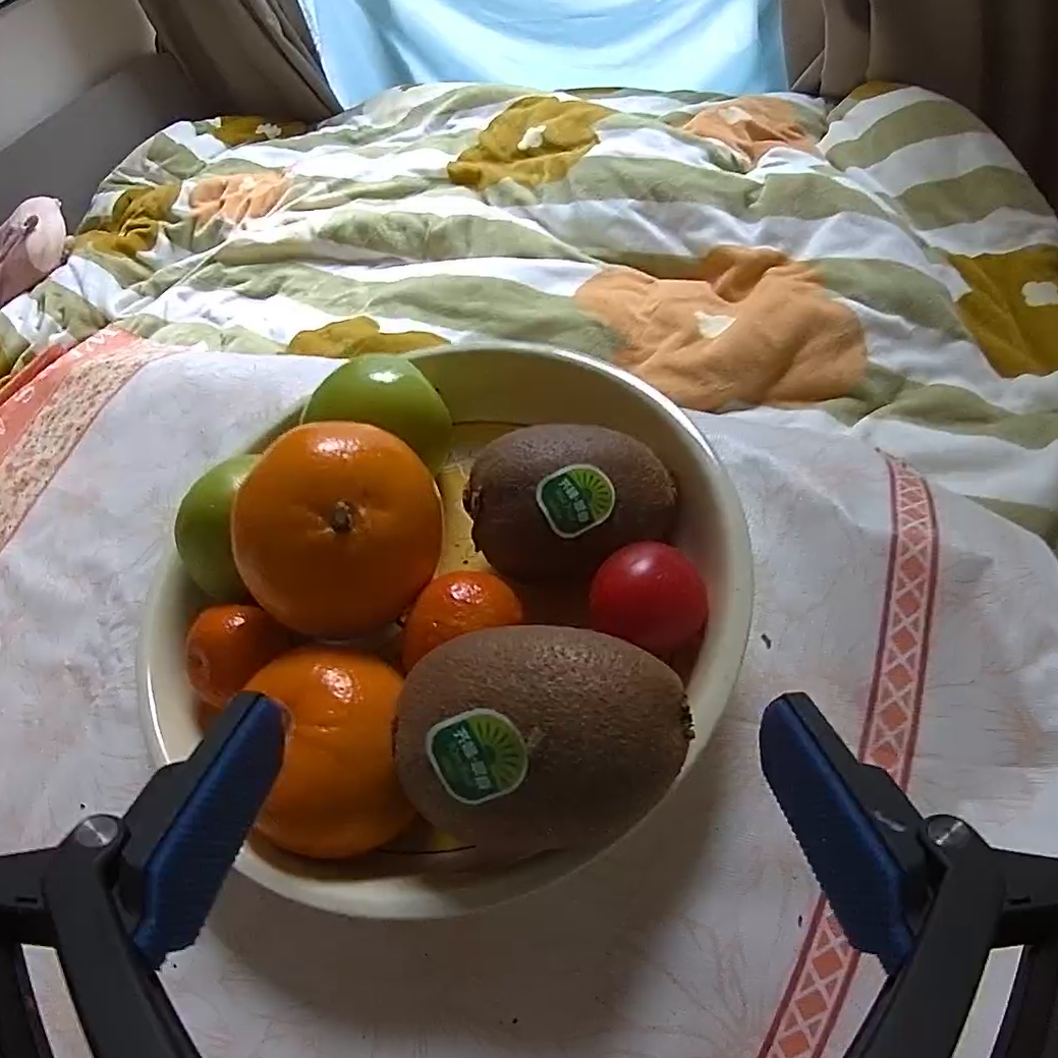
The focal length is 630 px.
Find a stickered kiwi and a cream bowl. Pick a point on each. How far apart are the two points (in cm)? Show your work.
Stickered kiwi: pixel (570, 502), depth ≈ 16.9 cm
Cream bowl: pixel (736, 527), depth ≈ 16.5 cm
Gap in the image plane ≈ 4.6 cm
Depth gap = 16.9 − 16.5 = 0.4 cm
Straight-line distance = √(gap in the image plane² + depth gap²) = √(4.6² + 0.4²) = 4.6 cm
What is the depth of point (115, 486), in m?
0.299
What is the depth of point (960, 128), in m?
0.543
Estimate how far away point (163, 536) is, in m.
0.264
